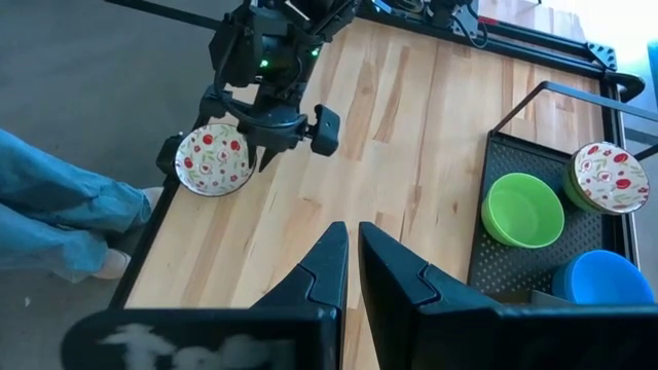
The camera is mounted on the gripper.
The width across the green mini bowl at (521, 206) works out to 12.7 cm.
